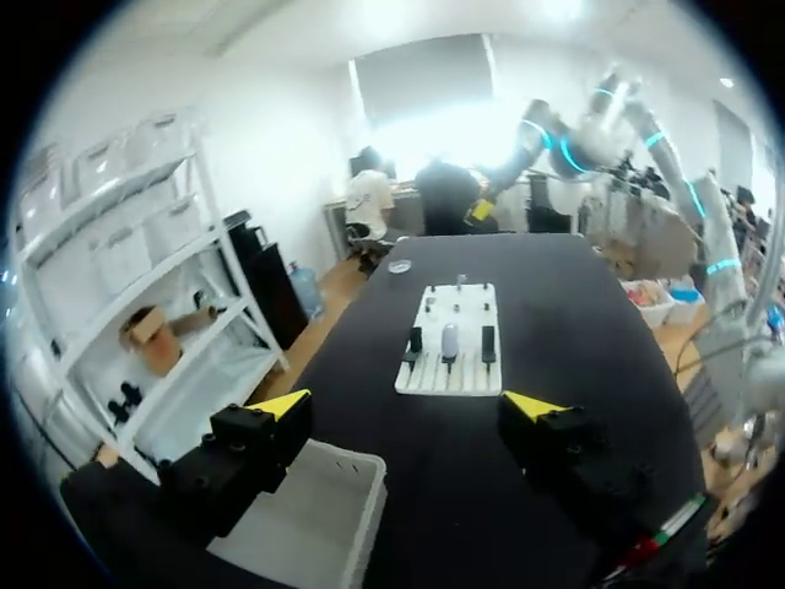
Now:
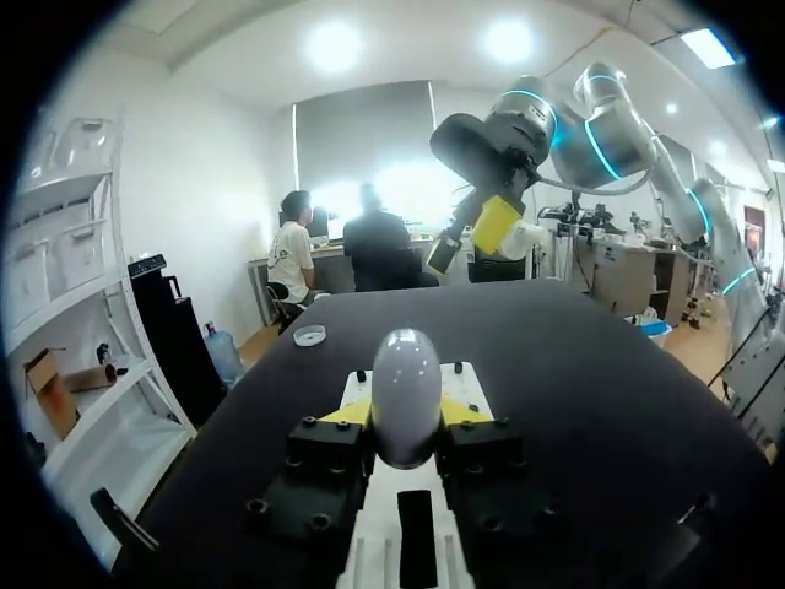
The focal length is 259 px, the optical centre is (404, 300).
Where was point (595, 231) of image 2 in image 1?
[643, 191]
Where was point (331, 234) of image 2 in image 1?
[399, 178]
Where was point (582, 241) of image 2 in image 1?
[632, 199]
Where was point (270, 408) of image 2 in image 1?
[381, 306]
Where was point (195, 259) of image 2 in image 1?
[274, 206]
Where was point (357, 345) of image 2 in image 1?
[431, 272]
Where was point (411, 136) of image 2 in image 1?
[470, 85]
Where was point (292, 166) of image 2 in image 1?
[356, 114]
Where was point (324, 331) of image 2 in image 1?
[409, 263]
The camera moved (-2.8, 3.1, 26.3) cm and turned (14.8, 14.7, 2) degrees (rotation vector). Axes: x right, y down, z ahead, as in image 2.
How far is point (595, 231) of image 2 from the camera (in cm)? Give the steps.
Match in image 1: (643, 191)
Lens distortion: too large to triangulate
Depth ≈ 156.7 cm
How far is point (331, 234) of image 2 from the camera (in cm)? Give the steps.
Match in image 1: (399, 178)
Lens distortion: too large to triangulate
Depth ≈ 243.6 cm
